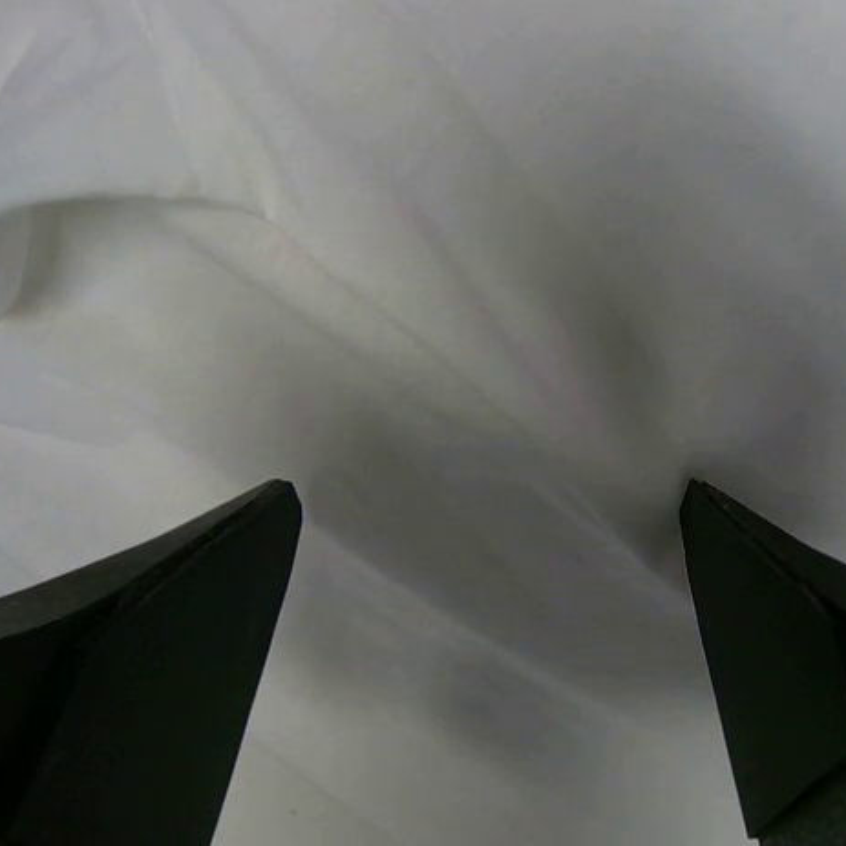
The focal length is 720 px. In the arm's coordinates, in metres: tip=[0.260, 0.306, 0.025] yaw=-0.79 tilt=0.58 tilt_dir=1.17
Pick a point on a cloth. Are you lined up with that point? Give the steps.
Cloth: at (485, 256)
Where the gripper would land: (502, 477)
Gap right in the image ≈ -0.003 m
Gap up in the image ≈ 0.048 m
Image right, in the arm's axes = (cos(yaw), sin(yaw)) = (cos(-0.79), sin(-0.79)) = (0.704, -0.710)
Image up, in the arm's axes = (-sin(yaw), cos(yaw)) = (0.710, 0.704)
Move = gap right × image right + gap up × image up = -0.003 × (0.704, -0.710) + 0.048 × (0.710, 0.704) = (0.032, 0.036) m
Target = tip + move = (0.260, 0.306) + (0.032, 0.036) = (0.292, 0.342) m
Length of the move = √(0.032² + 0.036²) = 0.048 m
Lined up (within 0.02 m)? 0.048 ≥ 0.02, so no
